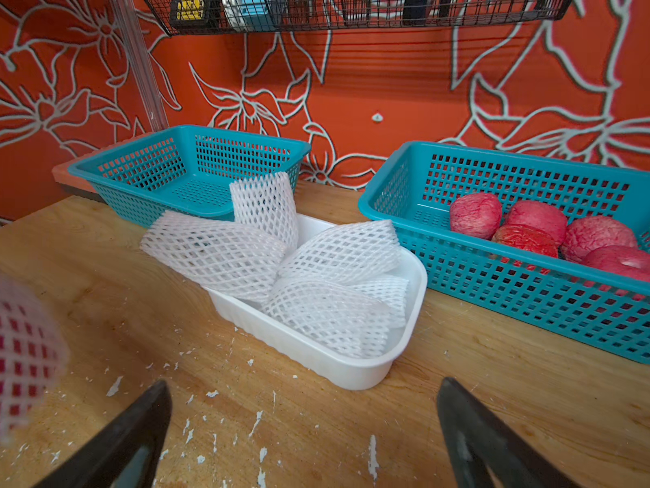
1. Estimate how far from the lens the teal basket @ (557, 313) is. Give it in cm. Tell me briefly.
Roughly 30.3 centimetres from the viewpoint.
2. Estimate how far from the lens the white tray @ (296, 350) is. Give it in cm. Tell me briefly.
Roughly 26.2 centimetres from the viewpoint.
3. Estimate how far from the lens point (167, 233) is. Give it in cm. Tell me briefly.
Roughly 25.8 centimetres from the viewpoint.
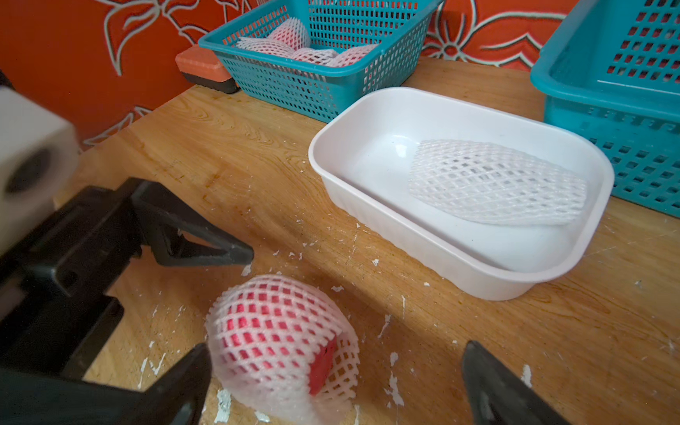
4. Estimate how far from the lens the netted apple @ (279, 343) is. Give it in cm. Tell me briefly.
Roughly 12.3 centimetres from the viewpoint.
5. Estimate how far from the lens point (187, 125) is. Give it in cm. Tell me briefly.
Roughly 50.3 centimetres from the viewpoint.
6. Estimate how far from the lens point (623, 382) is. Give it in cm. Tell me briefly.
Roughly 18.1 centimetres from the viewpoint.
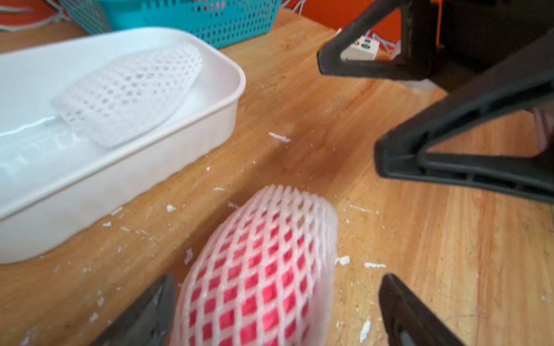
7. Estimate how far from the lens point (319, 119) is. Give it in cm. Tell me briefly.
Roughly 32.1 centimetres from the viewpoint.
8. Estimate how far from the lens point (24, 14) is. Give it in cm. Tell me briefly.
Roughly 36.7 centimetres from the viewpoint.
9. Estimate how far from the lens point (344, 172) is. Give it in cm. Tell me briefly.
Roughly 26.8 centimetres from the viewpoint.
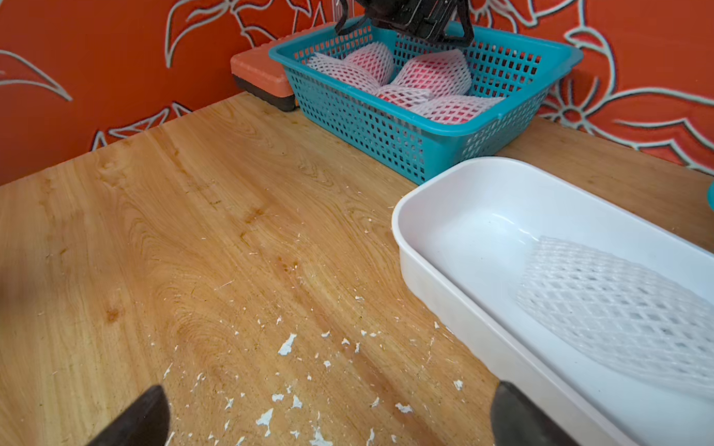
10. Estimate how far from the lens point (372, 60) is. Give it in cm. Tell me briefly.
Roughly 53.7 centimetres from the viewpoint.
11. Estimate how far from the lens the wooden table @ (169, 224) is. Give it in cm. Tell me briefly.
Roughly 40.9 centimetres from the viewpoint.
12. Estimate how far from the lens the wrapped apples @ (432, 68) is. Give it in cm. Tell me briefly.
Roughly 47.4 centimetres from the viewpoint.
